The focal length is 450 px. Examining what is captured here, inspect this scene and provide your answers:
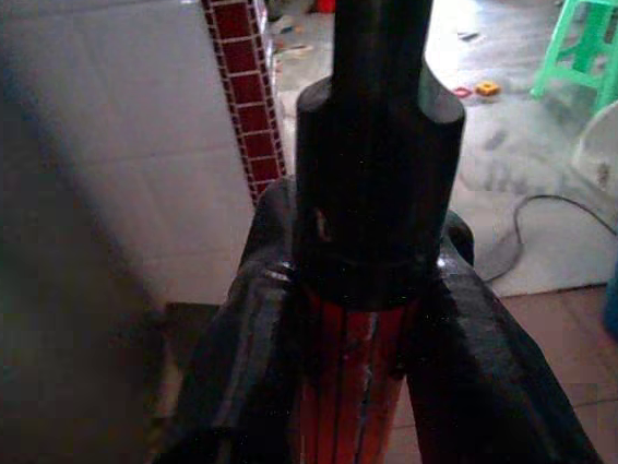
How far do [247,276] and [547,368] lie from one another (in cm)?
4.5

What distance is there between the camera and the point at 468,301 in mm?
67

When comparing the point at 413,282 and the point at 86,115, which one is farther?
the point at 86,115

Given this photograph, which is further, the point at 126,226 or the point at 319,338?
the point at 126,226

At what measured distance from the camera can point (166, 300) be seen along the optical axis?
39.23 inches

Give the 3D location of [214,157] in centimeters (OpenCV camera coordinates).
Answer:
(-16.2, -12.8, 76.7)

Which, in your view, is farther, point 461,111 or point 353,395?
point 353,395

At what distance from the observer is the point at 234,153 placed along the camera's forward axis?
0.759 meters

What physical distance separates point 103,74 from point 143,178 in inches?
7.46

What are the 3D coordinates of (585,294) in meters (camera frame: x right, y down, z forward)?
(0.641, 0.144, 1.008)

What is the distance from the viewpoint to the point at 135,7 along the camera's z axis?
0.609m

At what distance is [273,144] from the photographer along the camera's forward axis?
742mm

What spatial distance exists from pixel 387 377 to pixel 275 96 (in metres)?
0.743

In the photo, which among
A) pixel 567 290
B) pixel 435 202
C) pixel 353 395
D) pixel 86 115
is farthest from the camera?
pixel 567 290

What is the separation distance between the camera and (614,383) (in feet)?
2.848

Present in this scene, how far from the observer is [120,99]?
27.47 inches

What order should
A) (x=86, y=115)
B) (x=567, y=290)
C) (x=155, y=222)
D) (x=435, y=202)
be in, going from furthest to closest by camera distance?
(x=567, y=290) → (x=155, y=222) → (x=86, y=115) → (x=435, y=202)

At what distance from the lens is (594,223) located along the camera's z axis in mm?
1159

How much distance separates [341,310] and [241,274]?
0.018 m

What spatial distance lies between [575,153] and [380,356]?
1497 mm

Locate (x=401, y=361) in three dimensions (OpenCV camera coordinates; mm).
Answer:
(16, 23, 79)

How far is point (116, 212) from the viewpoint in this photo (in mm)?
845

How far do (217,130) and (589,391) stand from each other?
86.3 cm
